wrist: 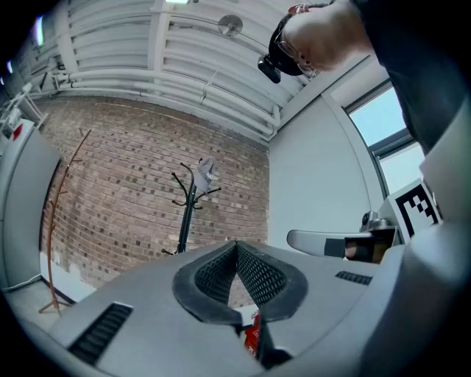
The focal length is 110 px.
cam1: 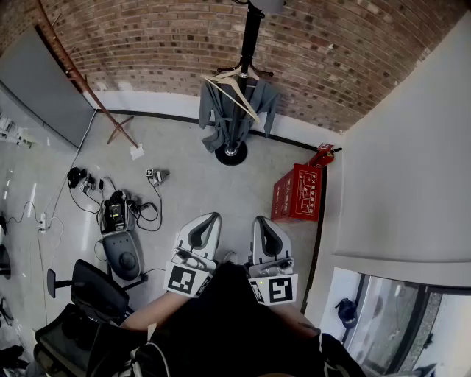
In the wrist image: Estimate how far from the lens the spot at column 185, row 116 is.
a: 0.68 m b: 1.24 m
b
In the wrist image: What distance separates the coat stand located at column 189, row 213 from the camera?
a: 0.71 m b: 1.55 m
a
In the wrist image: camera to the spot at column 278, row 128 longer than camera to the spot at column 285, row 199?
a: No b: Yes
b
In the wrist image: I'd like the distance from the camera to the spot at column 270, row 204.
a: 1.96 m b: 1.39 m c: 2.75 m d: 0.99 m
b
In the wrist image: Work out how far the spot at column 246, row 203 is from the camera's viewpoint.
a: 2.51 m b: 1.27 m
b
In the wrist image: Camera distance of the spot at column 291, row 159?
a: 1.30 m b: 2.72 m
a
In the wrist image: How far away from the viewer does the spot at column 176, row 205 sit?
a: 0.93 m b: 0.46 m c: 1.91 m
a
